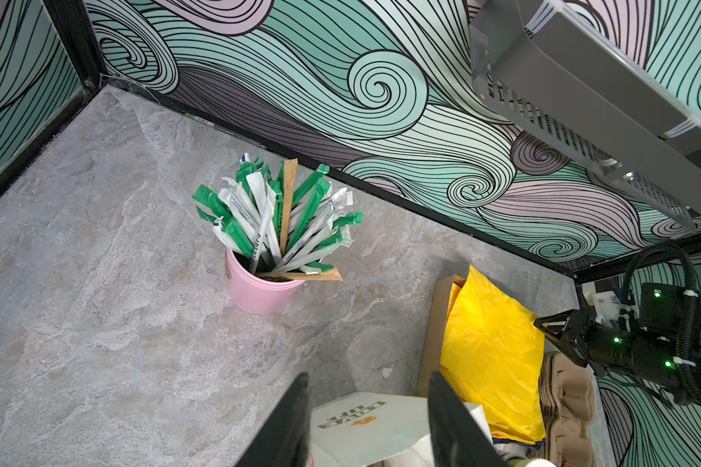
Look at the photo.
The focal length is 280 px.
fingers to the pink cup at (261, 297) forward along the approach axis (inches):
7.8
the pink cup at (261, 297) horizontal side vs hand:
left
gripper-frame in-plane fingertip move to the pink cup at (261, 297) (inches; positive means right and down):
[-5.0, 5.5]
